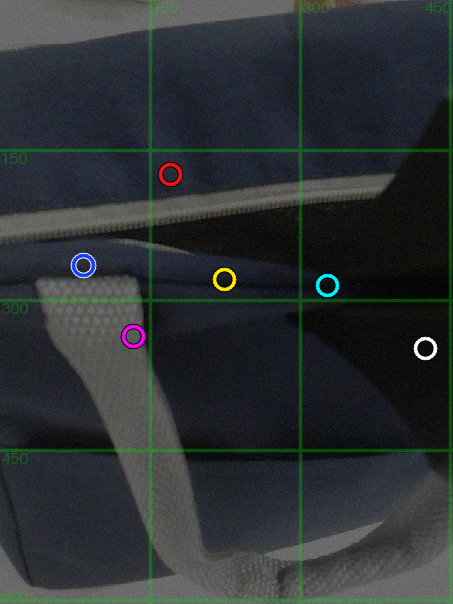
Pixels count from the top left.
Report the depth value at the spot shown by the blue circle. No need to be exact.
It's 9 centimeters away.
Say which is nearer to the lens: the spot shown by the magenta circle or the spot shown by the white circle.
Pretty sure it's the spot shown by the white circle.
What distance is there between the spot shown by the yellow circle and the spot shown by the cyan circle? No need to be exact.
About 2 centimeters, straight-line.
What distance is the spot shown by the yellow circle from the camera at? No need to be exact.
The spot shown by the yellow circle sits about 9 centimeters away.
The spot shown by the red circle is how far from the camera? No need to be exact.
Roughly 10 centimeters from the viewpoint.
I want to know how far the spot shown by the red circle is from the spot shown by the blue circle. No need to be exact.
Looks like 3 centimeters.
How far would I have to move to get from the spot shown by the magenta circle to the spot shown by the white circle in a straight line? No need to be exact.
approx 5 centimeters
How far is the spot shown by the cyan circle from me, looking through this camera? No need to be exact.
The camera is 9 centimeters from the spot shown by the cyan circle.
